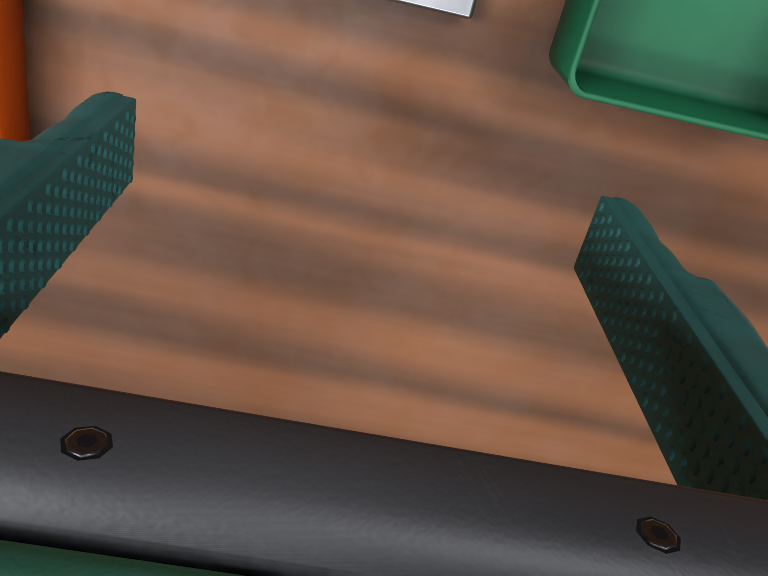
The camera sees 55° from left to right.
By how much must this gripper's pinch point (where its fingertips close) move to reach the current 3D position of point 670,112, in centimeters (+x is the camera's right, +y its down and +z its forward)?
(12.6, -4.6, 10.5)

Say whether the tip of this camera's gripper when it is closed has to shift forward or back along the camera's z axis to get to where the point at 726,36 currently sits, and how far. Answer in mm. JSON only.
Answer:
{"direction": "forward", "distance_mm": 132}

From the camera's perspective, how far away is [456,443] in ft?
1.53

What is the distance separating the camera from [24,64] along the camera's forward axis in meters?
0.34

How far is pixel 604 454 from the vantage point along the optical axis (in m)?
0.47

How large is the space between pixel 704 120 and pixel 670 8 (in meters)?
0.06

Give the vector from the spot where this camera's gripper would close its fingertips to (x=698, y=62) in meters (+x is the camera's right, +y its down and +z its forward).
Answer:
(0.152, -0.078, 0.138)

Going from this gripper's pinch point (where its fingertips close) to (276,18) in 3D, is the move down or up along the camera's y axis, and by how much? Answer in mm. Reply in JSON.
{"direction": "up", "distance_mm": 96}

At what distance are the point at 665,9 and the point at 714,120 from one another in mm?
59

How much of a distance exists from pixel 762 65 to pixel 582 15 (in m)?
0.11

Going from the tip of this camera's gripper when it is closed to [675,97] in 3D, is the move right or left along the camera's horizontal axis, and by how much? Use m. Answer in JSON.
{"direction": "right", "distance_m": 0.140}

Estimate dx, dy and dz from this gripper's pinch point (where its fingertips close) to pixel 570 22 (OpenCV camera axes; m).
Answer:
(0.085, -0.086, 0.109)

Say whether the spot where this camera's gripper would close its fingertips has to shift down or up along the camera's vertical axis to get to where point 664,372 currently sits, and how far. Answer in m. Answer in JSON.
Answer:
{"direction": "down", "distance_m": 0.046}

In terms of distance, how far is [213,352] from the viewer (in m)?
0.43

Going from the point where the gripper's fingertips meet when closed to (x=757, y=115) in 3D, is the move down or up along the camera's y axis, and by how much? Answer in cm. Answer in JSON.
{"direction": "up", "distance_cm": 5.3}

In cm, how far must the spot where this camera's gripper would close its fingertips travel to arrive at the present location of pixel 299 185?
18.0

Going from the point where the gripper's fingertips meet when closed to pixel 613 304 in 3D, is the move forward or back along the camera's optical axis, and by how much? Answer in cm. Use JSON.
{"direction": "back", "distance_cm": 2.2}

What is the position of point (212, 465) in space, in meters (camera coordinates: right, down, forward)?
(-0.017, 0.017, 0.072)

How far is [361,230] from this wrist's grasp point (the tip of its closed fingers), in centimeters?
18.7

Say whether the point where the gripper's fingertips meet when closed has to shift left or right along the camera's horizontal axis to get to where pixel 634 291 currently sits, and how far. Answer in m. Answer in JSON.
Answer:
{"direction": "right", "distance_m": 0.064}
